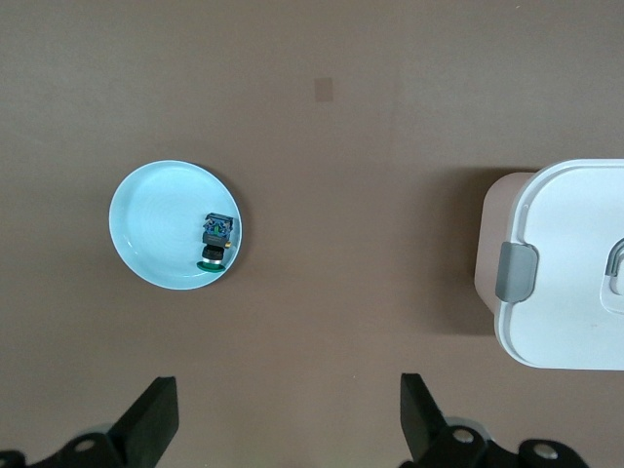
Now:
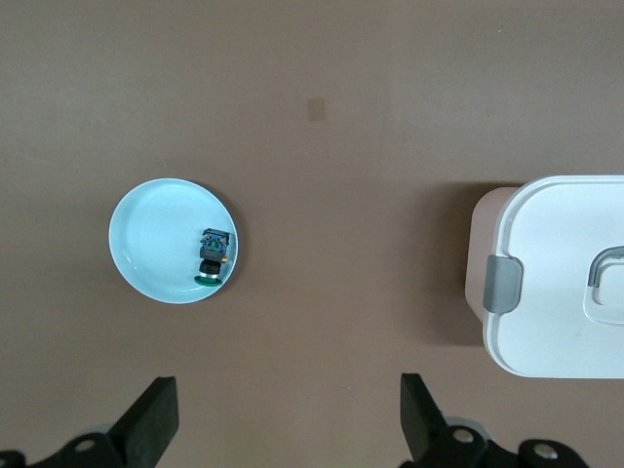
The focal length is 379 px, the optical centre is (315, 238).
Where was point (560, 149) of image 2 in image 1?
[577, 133]
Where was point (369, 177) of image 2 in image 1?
[377, 161]
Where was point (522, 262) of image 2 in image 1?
[537, 250]
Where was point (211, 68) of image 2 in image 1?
[214, 45]
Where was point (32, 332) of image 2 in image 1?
[32, 318]
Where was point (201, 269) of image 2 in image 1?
[204, 255]
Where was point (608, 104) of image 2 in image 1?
out of view
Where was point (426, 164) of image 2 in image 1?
[437, 148]
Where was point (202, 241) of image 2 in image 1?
[205, 225]
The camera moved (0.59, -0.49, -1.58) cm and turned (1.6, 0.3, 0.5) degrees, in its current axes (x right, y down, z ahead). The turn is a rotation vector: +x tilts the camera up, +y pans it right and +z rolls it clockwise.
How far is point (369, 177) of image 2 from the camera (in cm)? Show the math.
Same point in image 1: (377, 161)
Lens distortion: small
Without the rotation = (377, 161) rotated by (-1.6, -0.3, -0.5) degrees = (374, 171)
Parallax in y = 171 - 177 = -6 px, too small to triangulate
Depth ≈ 53.9 cm
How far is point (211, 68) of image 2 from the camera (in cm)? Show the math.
Same point in image 1: (214, 45)
Lens distortion: small
Without the rotation = (214, 45) rotated by (-1.6, -0.3, -0.5) degrees = (212, 59)
Parallax in y = 59 - 68 = -9 px, too small to triangulate
Depth ≈ 50.8 cm
